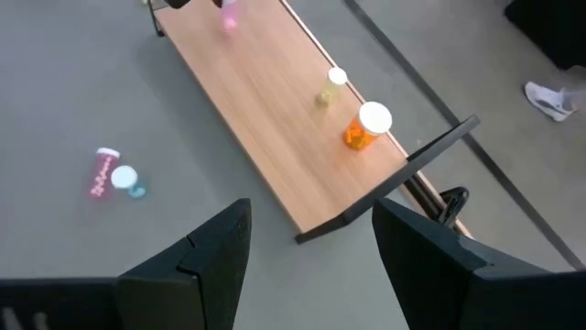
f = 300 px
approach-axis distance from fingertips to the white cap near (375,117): 0.28 meters
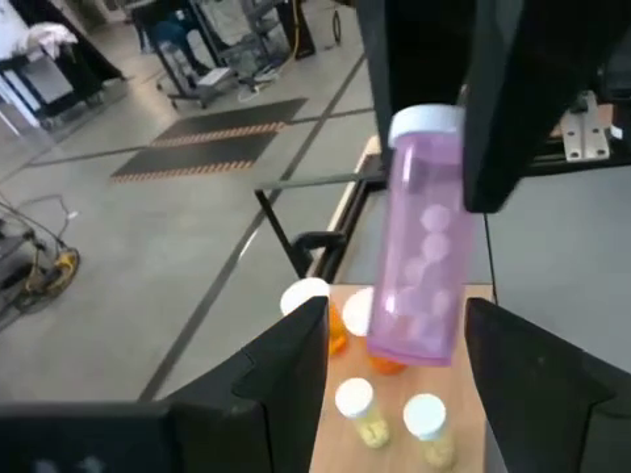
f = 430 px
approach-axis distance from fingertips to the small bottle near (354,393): 0.14 meters
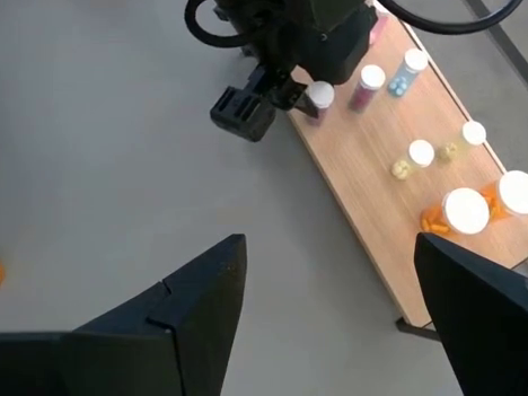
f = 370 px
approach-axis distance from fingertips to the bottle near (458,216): 0.22 meters
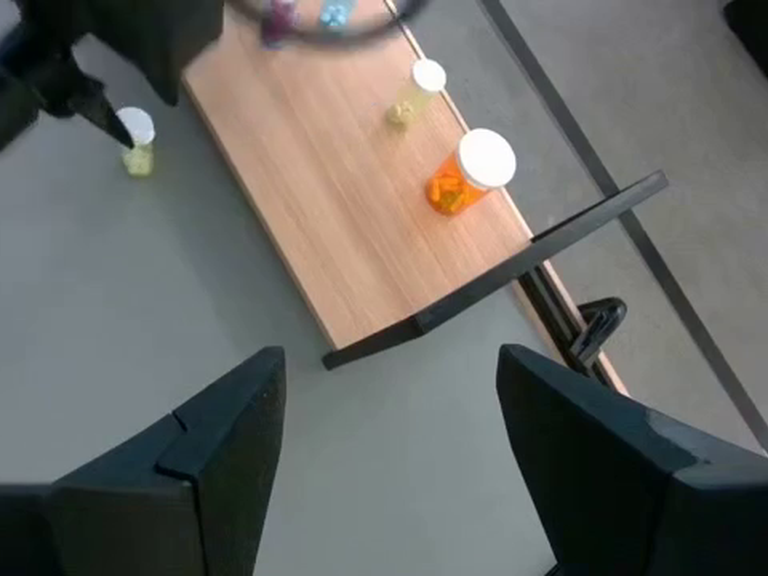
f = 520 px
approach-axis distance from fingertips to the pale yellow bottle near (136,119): 0.27 meters
